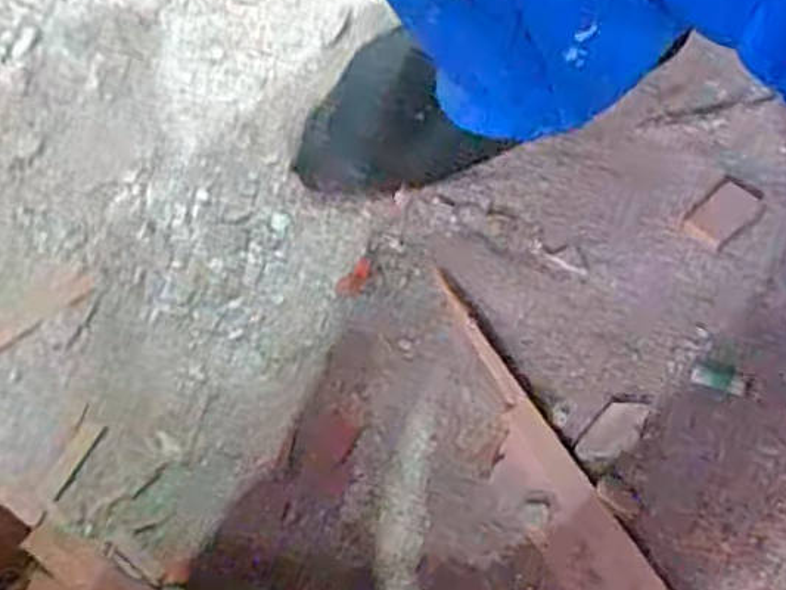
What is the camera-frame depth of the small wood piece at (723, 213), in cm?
46.7
